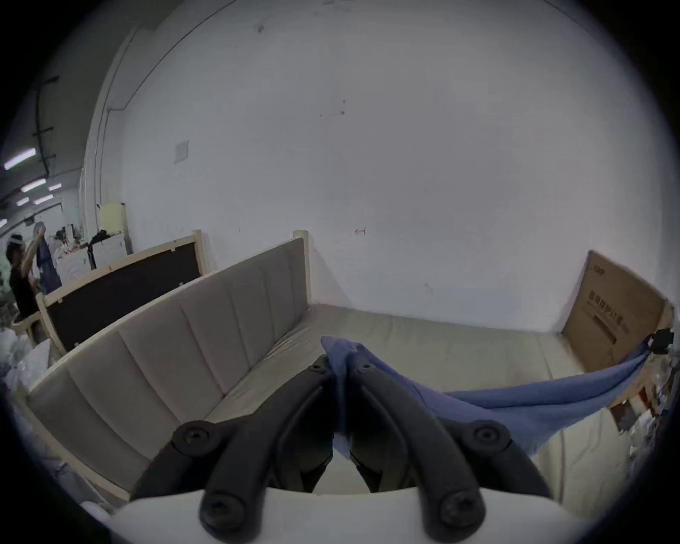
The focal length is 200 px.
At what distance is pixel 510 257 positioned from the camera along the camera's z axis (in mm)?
681

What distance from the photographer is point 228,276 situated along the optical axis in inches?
20.16

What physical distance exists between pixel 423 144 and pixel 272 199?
29.49 inches

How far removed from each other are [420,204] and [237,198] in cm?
96.7

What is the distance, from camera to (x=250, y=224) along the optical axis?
104.5 cm

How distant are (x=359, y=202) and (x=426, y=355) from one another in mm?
676

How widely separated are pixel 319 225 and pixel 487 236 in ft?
2.48

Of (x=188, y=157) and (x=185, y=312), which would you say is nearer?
(x=185, y=312)

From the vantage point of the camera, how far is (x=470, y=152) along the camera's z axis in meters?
0.60

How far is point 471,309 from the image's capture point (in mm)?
819

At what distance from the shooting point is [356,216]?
85.4 cm

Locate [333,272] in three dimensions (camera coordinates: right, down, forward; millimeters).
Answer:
(-32, -1, 984)

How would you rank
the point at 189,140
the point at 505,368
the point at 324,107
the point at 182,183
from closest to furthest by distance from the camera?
the point at 505,368, the point at 324,107, the point at 189,140, the point at 182,183

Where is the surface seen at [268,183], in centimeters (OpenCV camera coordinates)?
(-36.8, -45.8, 92.5)

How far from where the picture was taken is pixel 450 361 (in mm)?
631

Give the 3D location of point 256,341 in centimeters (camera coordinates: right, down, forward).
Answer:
(-28.9, 23.7, 63.3)

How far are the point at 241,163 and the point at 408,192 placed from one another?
896mm

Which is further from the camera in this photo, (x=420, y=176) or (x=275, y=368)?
(x=420, y=176)

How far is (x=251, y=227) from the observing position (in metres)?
1.05

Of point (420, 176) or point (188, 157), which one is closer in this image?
point (420, 176)

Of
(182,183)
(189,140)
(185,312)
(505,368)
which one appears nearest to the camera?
(185,312)

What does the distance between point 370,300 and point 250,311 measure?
0.57 m

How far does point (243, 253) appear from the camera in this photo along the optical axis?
1.14 m
